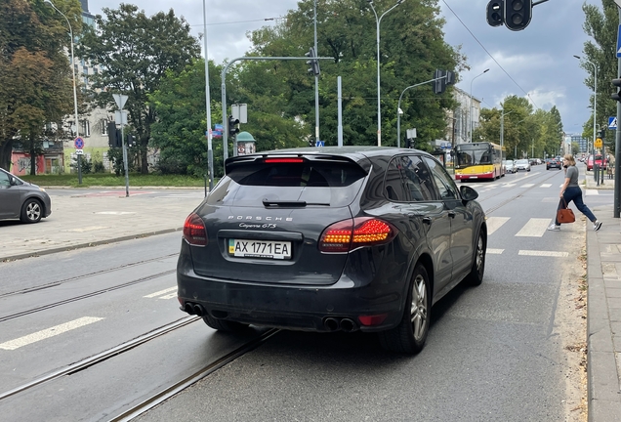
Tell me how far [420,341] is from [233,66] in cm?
4128

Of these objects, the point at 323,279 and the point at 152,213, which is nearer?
the point at 323,279

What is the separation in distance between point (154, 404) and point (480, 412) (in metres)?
2.06

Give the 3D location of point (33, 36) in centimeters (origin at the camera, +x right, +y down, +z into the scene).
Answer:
(-2176, -1370, 4584)

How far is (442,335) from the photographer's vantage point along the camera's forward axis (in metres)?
5.20

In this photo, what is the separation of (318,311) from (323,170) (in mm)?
1094

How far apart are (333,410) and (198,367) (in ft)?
4.20

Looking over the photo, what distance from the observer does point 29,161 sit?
2719 inches

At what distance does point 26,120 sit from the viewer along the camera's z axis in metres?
42.9

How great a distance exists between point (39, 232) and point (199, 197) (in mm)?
13665

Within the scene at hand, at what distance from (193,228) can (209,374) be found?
1.15 metres

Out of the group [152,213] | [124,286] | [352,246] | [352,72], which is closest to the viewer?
[352,246]

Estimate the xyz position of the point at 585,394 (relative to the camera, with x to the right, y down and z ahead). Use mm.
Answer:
(1823, 1215, 3869)

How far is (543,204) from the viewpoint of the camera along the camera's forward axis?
20172 mm

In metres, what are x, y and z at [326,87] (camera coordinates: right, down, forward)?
(1.28, -9.78, 46.19)

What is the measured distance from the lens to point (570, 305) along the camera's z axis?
6273 mm

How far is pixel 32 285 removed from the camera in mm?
7844

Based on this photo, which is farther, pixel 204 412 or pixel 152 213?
pixel 152 213

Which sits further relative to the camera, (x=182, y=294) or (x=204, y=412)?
(x=182, y=294)

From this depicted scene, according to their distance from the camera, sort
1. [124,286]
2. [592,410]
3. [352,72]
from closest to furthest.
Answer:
[592,410], [124,286], [352,72]

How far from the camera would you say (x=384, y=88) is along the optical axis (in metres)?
46.5

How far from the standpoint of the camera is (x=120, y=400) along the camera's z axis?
3840 millimetres

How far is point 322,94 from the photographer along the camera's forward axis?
1809 inches
